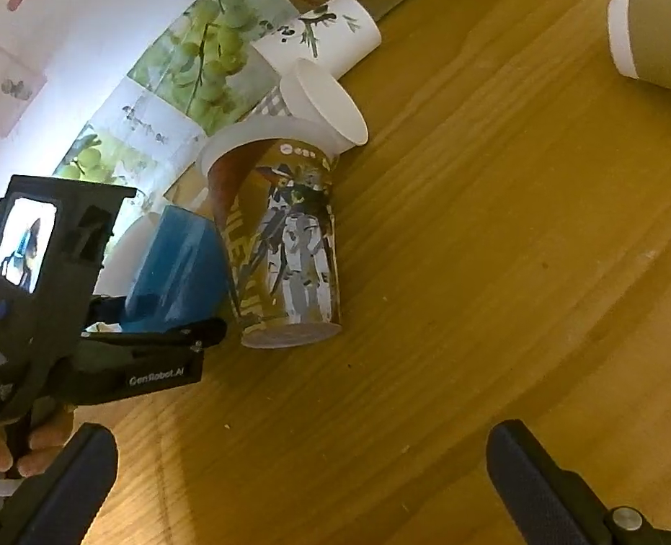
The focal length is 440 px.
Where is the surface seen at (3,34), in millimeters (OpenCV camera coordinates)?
(-281, -214, 264)

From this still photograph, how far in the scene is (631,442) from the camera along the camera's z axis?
6.00 inches

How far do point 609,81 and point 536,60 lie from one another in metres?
0.053

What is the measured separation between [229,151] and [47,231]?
110 millimetres

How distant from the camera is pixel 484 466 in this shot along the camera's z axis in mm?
185

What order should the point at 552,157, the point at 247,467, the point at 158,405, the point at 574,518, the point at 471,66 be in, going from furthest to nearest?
1. the point at 158,405
2. the point at 471,66
3. the point at 247,467
4. the point at 552,157
5. the point at 574,518

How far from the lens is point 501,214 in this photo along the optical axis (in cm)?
22.8

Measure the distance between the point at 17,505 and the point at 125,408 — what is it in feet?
1.013

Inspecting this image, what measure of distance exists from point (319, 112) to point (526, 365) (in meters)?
0.178

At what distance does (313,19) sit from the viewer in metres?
0.295

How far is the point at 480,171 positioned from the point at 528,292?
78mm

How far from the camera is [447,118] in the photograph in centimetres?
27.0

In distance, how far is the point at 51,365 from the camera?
16.5 cm

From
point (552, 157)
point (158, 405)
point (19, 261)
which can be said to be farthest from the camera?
point (158, 405)

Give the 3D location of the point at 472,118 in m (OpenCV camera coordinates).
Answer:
(0.087, -0.097, 0.259)

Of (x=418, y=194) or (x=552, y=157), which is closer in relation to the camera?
(x=552, y=157)

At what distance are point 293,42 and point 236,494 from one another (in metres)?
0.313

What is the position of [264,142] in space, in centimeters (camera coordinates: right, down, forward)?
(-3.8, -7.2, 23.5)

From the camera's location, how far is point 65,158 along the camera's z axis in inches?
14.78

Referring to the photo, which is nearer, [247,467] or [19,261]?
[19,261]

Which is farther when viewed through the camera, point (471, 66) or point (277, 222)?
point (471, 66)

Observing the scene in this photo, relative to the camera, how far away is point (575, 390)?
176 mm

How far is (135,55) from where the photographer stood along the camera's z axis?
345 mm
